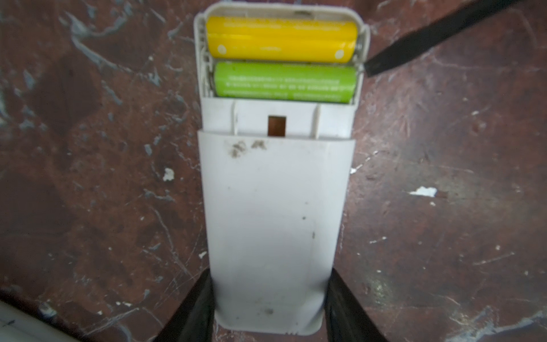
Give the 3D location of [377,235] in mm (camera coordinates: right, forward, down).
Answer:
(50, 92, 29)

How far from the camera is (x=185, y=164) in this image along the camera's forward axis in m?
0.084

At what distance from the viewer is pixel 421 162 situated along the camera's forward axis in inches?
3.16

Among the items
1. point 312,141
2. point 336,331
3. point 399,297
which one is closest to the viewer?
point 312,141

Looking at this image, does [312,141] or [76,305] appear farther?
[76,305]

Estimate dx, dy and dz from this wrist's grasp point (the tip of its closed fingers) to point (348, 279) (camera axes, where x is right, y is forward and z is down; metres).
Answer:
(0.040, 0.007, 0.003)

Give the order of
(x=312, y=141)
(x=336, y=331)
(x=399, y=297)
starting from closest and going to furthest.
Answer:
(x=312, y=141)
(x=336, y=331)
(x=399, y=297)

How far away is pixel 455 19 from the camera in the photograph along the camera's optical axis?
2.54 inches

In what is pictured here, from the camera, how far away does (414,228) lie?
9.0cm

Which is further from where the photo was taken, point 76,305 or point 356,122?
point 76,305

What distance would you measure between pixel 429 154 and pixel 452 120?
1.4 centimetres

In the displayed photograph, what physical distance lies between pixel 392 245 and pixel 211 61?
10.8cm

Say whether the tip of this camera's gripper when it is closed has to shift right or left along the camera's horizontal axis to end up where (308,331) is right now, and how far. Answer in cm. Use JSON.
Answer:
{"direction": "right", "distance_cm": 1.8}

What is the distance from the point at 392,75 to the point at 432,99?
1.8cm

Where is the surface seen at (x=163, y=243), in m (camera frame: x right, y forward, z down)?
(-0.055, 0.098, 0.035)

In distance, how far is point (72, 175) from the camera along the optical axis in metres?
0.088

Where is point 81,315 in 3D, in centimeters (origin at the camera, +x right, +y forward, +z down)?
(-11.7, 11.7, 8.2)

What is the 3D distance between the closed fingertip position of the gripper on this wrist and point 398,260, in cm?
6.5

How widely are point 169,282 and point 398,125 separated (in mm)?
133

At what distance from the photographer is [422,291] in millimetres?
102

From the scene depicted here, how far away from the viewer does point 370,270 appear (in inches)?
3.89

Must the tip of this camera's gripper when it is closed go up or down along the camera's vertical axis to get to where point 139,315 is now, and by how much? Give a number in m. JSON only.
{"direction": "down", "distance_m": 0.031}

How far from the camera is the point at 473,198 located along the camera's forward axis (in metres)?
0.084

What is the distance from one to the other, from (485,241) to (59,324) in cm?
24.4

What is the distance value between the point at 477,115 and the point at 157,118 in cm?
12.6

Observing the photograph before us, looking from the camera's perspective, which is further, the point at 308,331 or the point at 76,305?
the point at 76,305

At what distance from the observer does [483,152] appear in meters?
0.078
